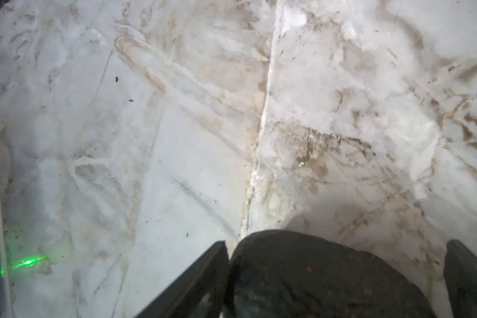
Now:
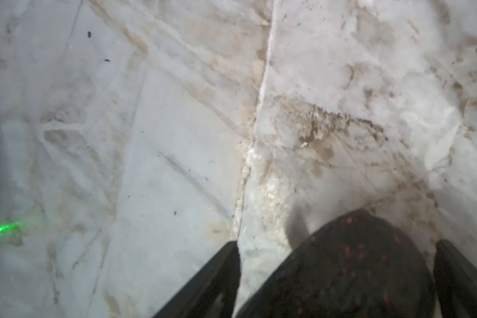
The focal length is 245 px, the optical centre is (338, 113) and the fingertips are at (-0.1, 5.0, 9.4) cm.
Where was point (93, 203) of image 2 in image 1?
[114, 230]
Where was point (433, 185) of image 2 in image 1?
[418, 195]
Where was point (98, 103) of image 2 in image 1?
[122, 138]
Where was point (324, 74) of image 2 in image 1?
[317, 100]
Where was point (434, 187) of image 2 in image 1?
[420, 197]
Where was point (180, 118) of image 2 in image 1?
[193, 147]
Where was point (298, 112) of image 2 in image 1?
[295, 135]
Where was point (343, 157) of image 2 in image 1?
[336, 173]
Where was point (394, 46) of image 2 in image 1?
[376, 71]
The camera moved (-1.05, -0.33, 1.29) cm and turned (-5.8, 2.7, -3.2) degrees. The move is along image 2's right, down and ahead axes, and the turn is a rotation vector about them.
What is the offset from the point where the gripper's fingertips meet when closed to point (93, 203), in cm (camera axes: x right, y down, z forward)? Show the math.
Match in image 1: (114, 230)
Lens distortion: small, but non-square pixels can throw off triangulation
Estimated depth ≈ 14.7 cm
Right of the camera ≈ -14.8 cm
Down from the camera ≈ 5.0 cm
From the fingertips = (right, down, depth) - fingertips = (-14.8, 5.0, 14.7) - (-0.1, 5.0, 9.4) = (-14.7, 0.0, 5.3) cm
Would the fingertips close on that exact spot? no
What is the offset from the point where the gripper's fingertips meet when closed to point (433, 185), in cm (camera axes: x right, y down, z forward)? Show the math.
Match in image 1: (418, 195)
Lens distortion: small
Without the rotation = (418, 195) rotated by (5.8, -2.7, 3.2) degrees = (400, 171)
Shift in x = 400 - 433 = -33 px
Pixels from centre = 400 - 338 = 62 px
Depth = (focal length * move right - pixels from centre * move ahead) / shift = (245 * (-1.05) - 62 * 1.29) / (-33) = (-257.25 - 79.98) / (-33) = -337.23 / (-33) = 10.2 cm
Right of the camera ≈ 4.0 cm
Down from the camera ≈ 2.8 cm
From the fingertips = (right, down, depth) - fingertips = (4.0, 2.8, 10.2) - (-0.1, 5.0, 9.4) = (4.1, -2.2, 0.8) cm
Would the fingertips close on that exact spot? no
